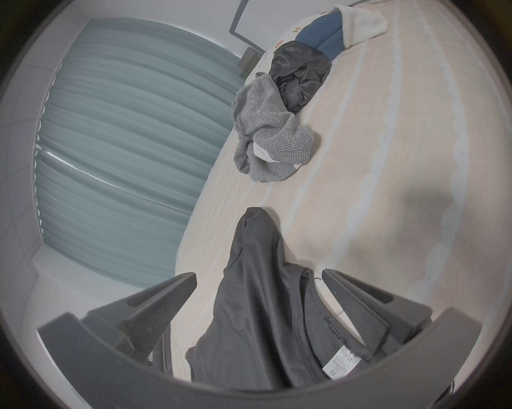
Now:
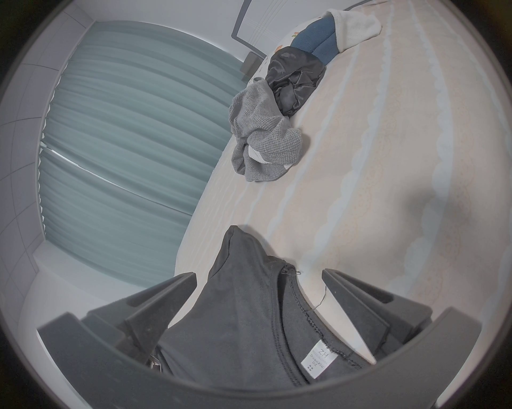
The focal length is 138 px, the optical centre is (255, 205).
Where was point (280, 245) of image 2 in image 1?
[294, 248]
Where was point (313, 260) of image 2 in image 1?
[332, 266]
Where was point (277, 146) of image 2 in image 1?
[288, 145]
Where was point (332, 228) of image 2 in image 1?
[352, 232]
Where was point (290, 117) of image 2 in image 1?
[295, 114]
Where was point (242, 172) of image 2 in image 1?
[246, 171]
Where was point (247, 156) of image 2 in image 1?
[252, 154]
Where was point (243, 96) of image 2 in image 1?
[248, 91]
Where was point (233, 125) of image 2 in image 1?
[236, 122]
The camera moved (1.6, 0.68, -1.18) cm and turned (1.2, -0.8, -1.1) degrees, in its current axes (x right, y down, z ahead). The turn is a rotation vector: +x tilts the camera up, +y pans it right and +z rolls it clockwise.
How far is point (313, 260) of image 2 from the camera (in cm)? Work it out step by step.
In image 1: (332, 266)
Lens distortion: too large to triangulate
Depth: about 11.8 cm
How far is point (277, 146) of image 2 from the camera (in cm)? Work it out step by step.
In image 1: (288, 145)
Lens distortion: small
Without the rotation = (288, 145) rotated by (-1.2, 0.8, 1.1) degrees = (291, 149)
Parallax in x = 291 - 277 = 14 px
Pixels from centre = 291 - 255 = 36 px
Depth = (focal length * move right - pixels from centre * move ahead) / parallax = (138 * 1.6 - 36 * (-1.18)) / 14 = (220.8 - (-42.48)) / 14 = 263.28 / 14 = 18.8 cm
